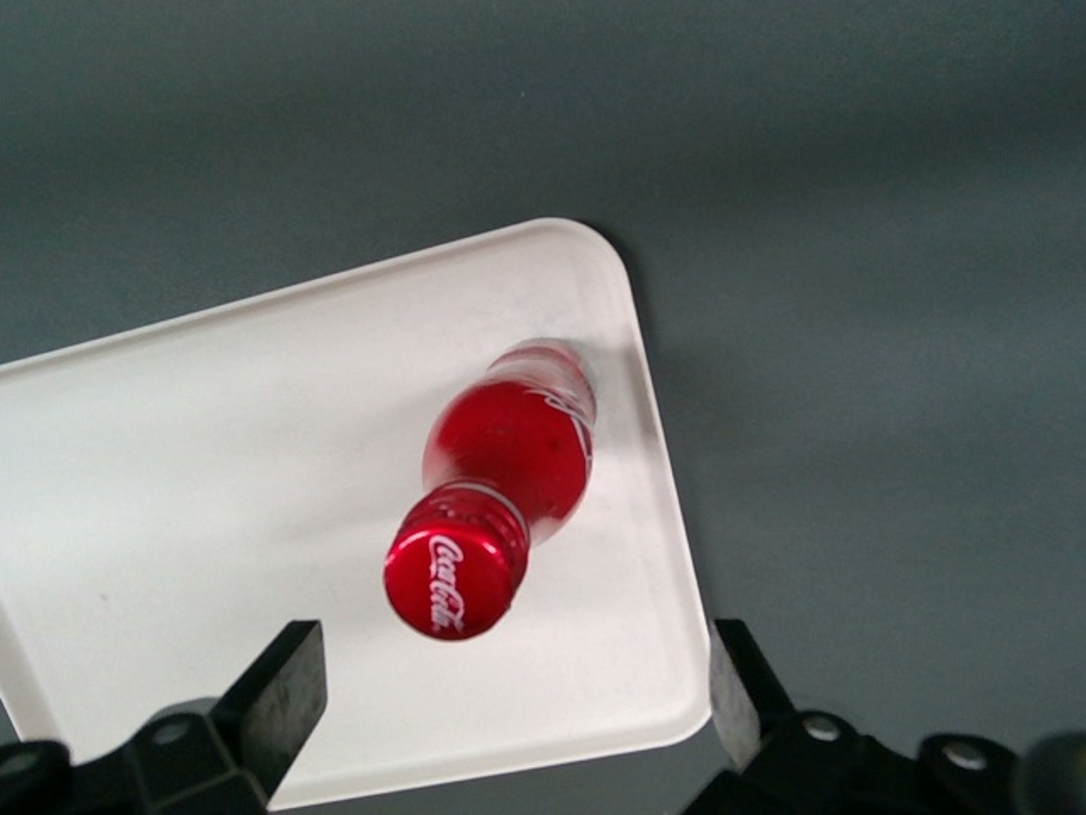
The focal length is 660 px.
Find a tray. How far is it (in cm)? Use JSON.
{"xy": [209, 467], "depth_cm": 32.5}
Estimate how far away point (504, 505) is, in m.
0.138
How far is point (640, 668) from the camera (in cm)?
33.3
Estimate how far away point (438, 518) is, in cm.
12.7
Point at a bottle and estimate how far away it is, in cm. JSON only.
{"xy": [506, 459], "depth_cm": 16.7}
